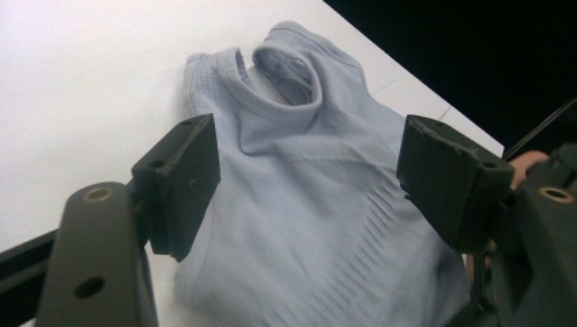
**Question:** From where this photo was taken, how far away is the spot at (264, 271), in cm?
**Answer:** 19.4 cm

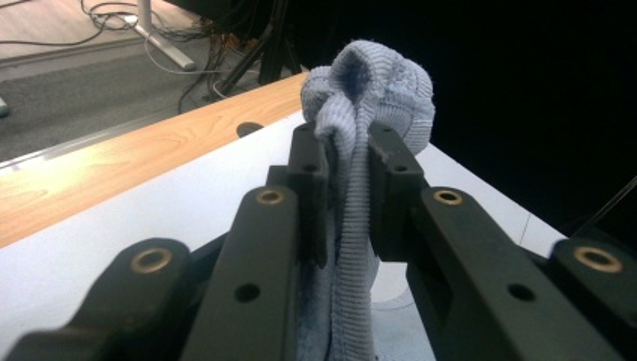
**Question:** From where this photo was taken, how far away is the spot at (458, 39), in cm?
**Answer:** 106.7 cm

